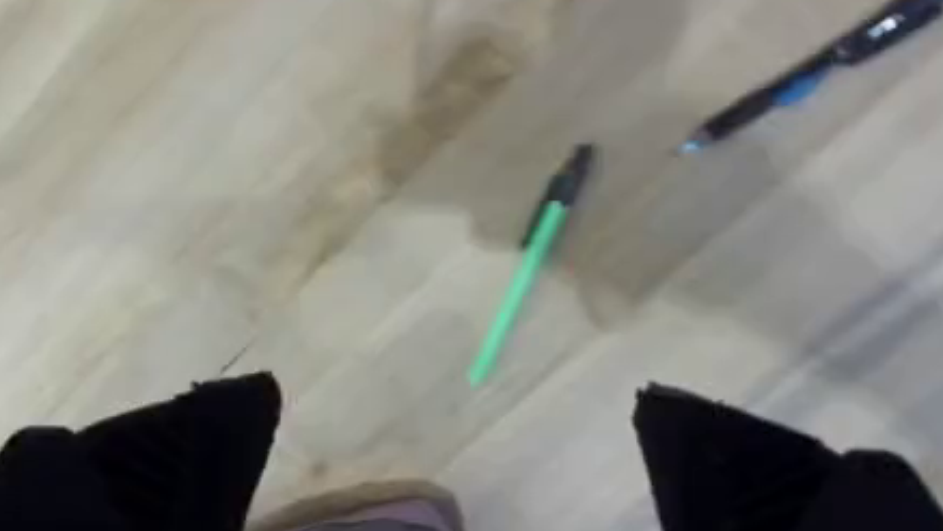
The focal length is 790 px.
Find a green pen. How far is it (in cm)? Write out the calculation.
Pixel: (562, 191)
Edges: (468, 381), (585, 145)
Apparent size = √((585 − 468)² + (381 − 145)²) = 263 px
Physical size ≈ 14.7 cm
Distance = focal length × physical size / apparent size = 790 × 14.7 / 263 = 44.2 cm
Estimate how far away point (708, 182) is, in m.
0.415
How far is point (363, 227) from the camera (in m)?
0.443
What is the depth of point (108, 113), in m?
0.442
